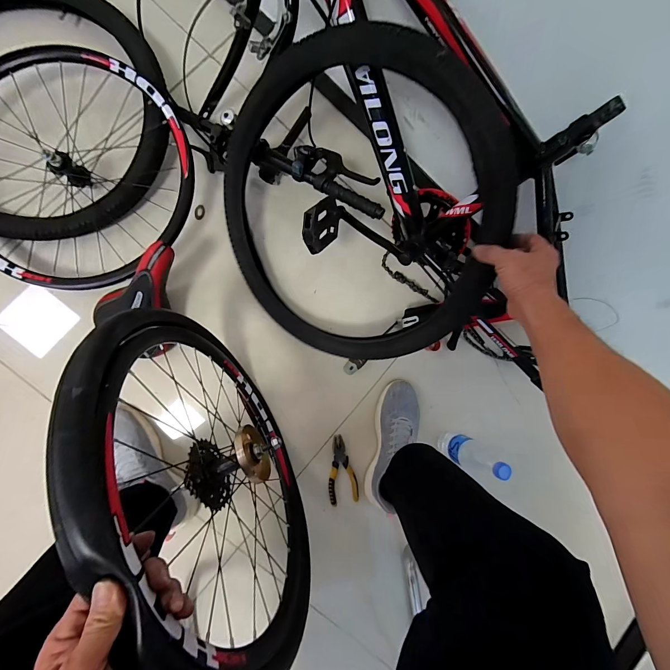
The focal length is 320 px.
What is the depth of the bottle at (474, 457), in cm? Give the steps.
Opposite edges: (443, 435), (506, 481)
Real size across the line of sight ≈ 16.7 cm
Size in pixels = sqrt((506 - 443)^2 + (481 - 435)^2) = 78 px
Depth = focal length * real size / size in pixels = 320 * 16.7 / 78 = 68.5 cm
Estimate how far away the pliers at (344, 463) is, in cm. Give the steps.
Opposite edges: (343, 438), (353, 500)
Real size across the line of sight ≈ 14.8 cm
Size in pixels = sqrt((353 - 343)^2 + (500 - 438)^2) = 63 px
Depth = focal length * real size / size in pixels = 320 * 14.8 / 63 = 75.2 cm
